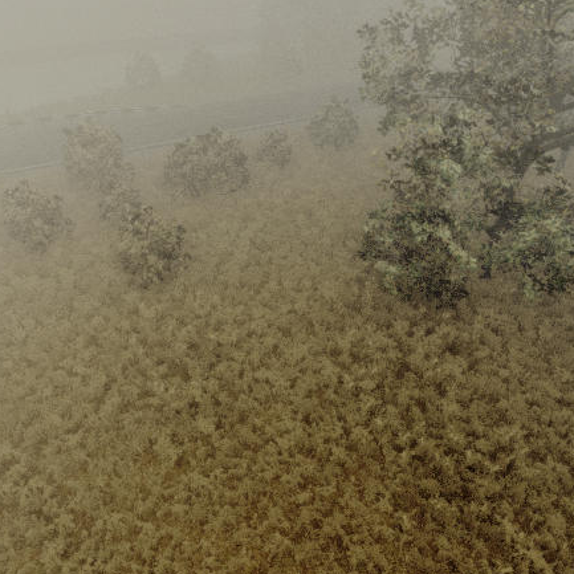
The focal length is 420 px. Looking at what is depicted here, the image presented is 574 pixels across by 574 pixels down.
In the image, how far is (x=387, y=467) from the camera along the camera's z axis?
11121 millimetres

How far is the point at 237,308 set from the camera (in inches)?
591

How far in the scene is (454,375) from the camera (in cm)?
1359

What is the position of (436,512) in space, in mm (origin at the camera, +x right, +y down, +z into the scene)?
(3408, 5205, 10241)

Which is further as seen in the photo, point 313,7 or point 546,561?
point 313,7

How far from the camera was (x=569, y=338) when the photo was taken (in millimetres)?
14718

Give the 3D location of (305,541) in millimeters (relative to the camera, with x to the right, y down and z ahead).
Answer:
(379, 5811, 9837)

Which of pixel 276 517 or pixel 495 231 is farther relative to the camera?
pixel 495 231

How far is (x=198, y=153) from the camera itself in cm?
2210

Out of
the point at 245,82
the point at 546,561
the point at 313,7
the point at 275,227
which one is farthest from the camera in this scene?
the point at 313,7

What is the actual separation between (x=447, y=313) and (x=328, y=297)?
4.08 m

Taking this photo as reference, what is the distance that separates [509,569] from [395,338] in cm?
679

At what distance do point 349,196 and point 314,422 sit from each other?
14.1 metres

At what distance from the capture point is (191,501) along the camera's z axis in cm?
1016

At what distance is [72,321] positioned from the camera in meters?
14.5

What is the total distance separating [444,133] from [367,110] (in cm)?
2378

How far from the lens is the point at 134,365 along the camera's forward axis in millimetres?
13493

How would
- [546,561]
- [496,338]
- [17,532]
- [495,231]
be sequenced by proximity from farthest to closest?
[495,231] → [496,338] → [546,561] → [17,532]

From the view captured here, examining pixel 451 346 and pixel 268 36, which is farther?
pixel 268 36

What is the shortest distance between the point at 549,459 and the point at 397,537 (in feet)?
15.9

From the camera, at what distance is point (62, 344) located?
1368 cm
